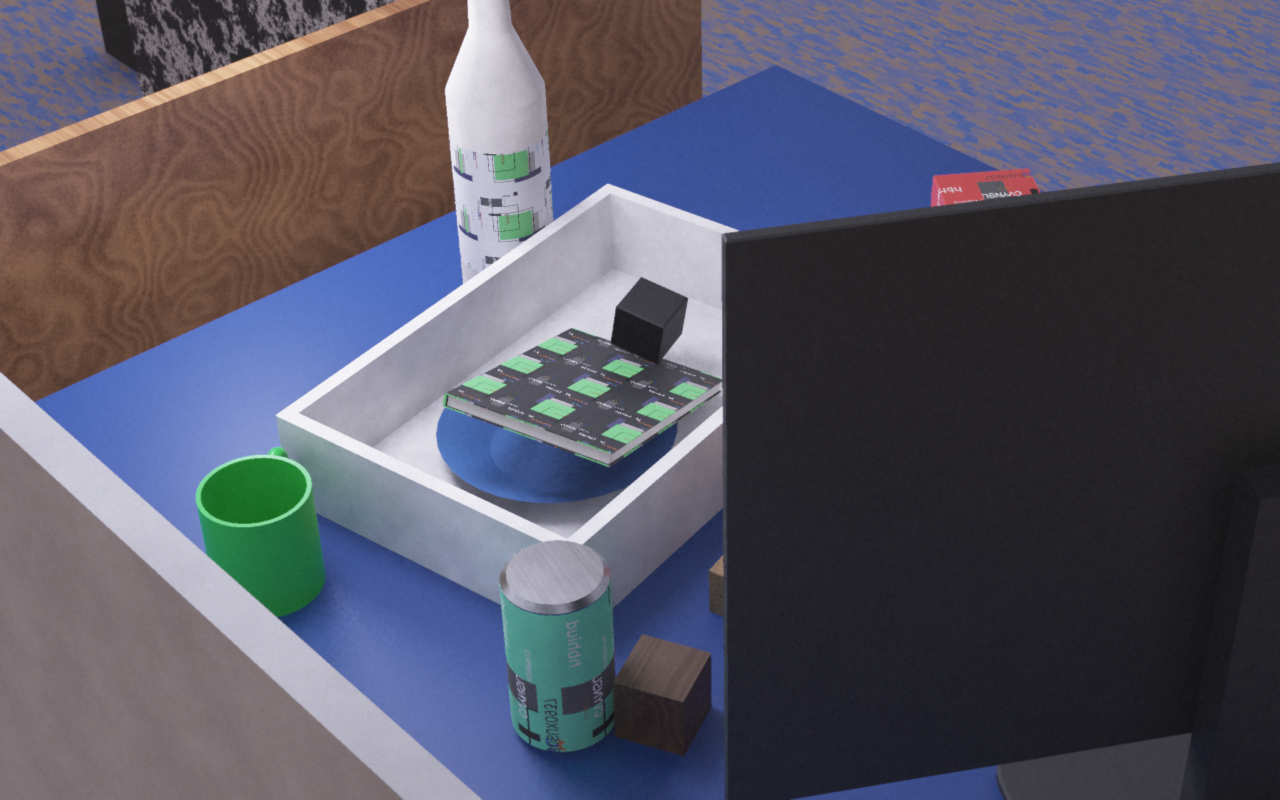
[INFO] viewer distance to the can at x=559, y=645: 1.23 m.
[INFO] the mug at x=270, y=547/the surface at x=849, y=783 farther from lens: The mug at x=270, y=547.
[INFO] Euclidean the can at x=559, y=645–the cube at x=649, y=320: 0.37 m.
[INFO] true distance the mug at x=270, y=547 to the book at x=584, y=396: 0.25 m.
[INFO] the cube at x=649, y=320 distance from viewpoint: 1.54 m.
